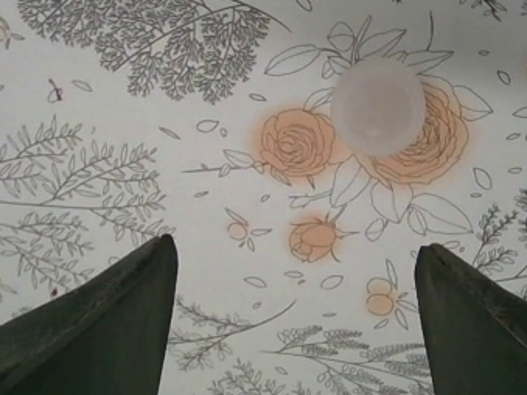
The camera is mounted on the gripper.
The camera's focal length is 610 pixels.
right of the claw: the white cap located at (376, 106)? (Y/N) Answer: Y
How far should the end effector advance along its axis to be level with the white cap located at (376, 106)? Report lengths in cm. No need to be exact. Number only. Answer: 7
